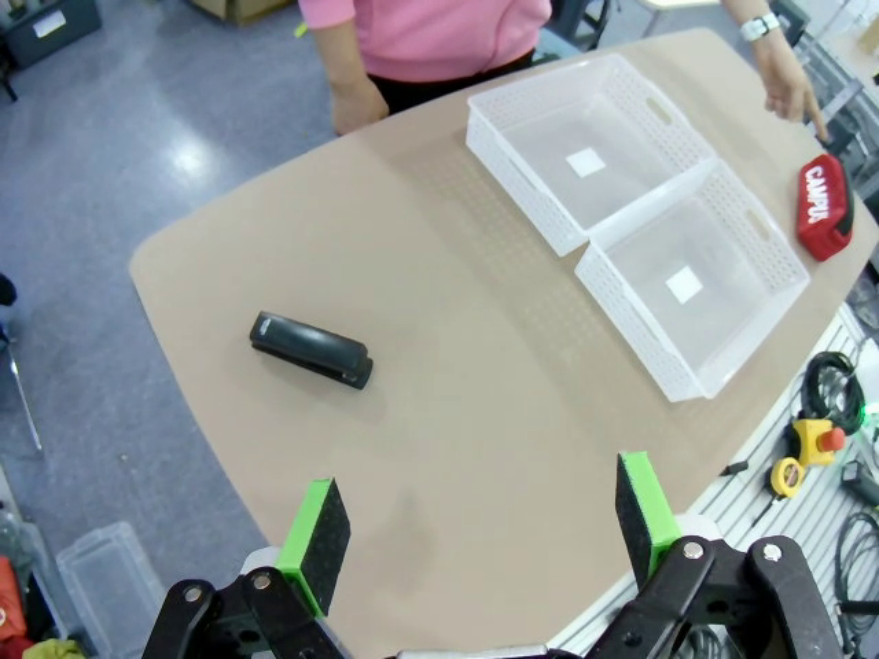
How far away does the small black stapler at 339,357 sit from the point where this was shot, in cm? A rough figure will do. 43
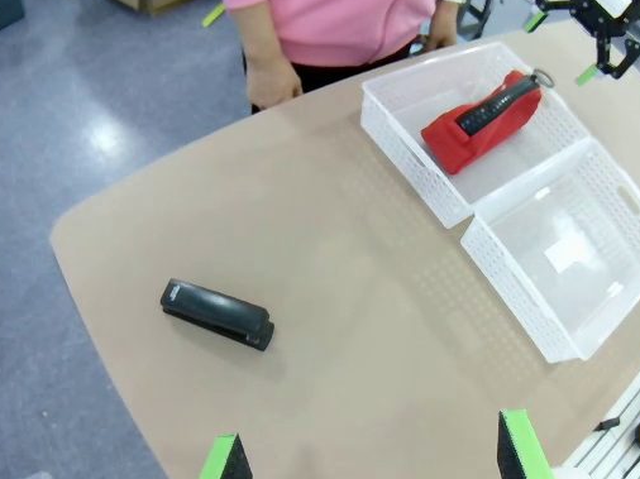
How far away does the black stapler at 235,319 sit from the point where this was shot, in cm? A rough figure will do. 43
